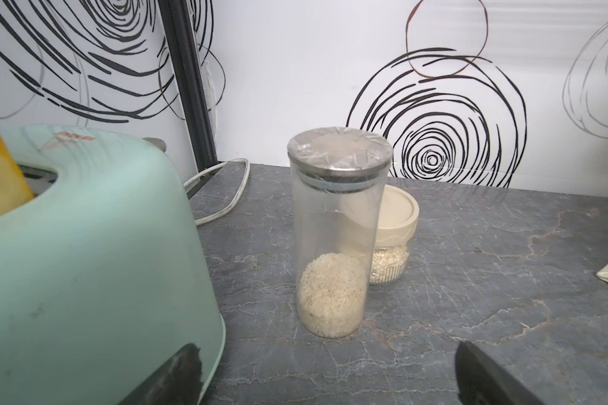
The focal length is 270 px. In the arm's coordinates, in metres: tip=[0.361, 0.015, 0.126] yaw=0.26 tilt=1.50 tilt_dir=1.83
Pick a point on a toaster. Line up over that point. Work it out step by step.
Toaster: pixel (67, 270)
Going straight down, the gripper lands: below the image
Offset right in the image ≈ -0.090 m
Offset up in the image ≈ 0.013 m
Image right, in the arm's axes = (cos(yaw), sin(yaw)) = (cos(0.26), sin(0.26)) = (0.966, 0.257)
Image up, in the arm's axes = (-sin(yaw), cos(yaw)) = (-0.257, 0.966)
Move = offset right × image right + offset up × image up = -0.090 × (0.966, 0.257) + 0.013 × (-0.257, 0.966) = (-0.090, -0.011) m
Goal = tip + move = (0.361, 0.015) + (-0.090, -0.011) = (0.271, 0.004) m
Length of the move = √((-0.090)² + (-0.011)²) = 0.091 m
Lined up before the move (within 0.02 m)? 0.091 ≥ 0.02, so no
